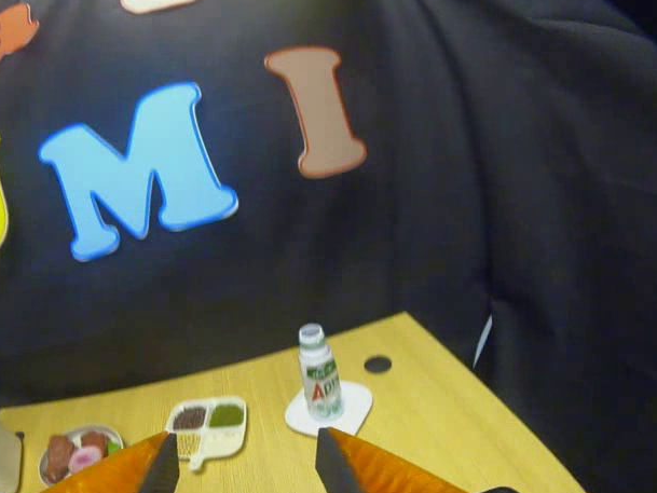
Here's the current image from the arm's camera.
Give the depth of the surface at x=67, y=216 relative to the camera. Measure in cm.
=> 55.2 cm
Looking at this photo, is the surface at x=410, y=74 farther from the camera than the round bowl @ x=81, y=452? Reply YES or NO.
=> YES
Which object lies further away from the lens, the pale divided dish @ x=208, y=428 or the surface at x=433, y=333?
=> The surface at x=433, y=333
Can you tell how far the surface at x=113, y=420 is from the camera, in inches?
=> 21.2 in
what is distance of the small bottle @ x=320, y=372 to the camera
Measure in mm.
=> 487 mm
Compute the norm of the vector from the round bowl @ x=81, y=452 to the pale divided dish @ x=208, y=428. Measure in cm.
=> 25.1 cm
